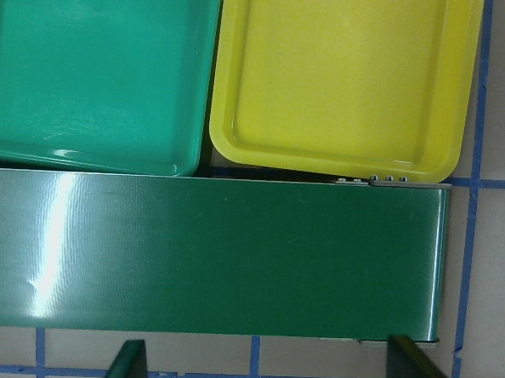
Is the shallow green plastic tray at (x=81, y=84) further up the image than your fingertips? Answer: Yes
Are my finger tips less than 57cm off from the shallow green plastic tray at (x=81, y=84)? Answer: Yes
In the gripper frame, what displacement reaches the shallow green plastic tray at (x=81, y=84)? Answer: Left: 17.8cm, then up: 15.6cm, then forward: 28.4cm
